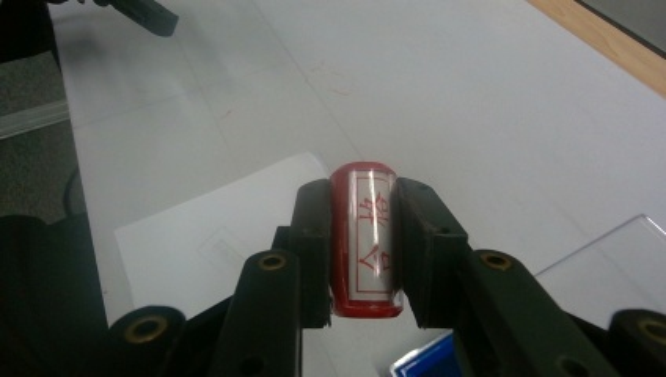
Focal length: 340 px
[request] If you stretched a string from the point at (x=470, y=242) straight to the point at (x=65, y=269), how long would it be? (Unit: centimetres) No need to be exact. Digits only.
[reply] 36
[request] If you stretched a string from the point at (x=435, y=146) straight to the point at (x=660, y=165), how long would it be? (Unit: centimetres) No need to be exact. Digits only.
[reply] 19
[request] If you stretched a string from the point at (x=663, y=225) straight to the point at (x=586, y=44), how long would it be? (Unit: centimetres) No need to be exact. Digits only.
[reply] 22
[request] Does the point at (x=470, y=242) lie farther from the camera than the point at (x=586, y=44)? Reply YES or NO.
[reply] NO
